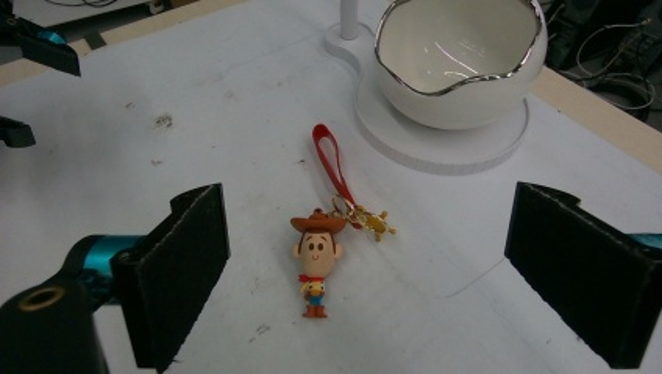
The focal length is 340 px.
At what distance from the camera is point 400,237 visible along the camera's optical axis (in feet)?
0.860

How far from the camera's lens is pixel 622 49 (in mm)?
1252

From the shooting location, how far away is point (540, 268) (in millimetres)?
86

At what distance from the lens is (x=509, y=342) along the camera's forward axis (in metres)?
0.217

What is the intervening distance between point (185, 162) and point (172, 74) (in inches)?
5.69

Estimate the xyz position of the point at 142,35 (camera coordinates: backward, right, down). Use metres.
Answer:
(-0.474, -0.264, -0.214)

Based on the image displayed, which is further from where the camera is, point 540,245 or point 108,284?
point 540,245

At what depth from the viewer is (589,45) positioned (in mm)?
1294

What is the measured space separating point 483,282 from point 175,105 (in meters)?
0.338

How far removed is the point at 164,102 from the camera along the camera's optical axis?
366 mm

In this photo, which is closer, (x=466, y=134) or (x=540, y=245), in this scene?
(x=540, y=245)

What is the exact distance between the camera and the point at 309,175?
301 millimetres

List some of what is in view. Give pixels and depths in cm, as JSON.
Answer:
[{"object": "white bowl", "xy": [459, 58], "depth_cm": 32.5}, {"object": "cowboy-figure keychain", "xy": [317, 259], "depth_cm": 23.2}]

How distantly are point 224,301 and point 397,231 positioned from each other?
138 millimetres

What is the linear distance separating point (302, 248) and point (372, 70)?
0.709ft

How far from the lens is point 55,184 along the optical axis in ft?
1.004

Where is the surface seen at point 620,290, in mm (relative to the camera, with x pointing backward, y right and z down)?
(-65, 56, 20)
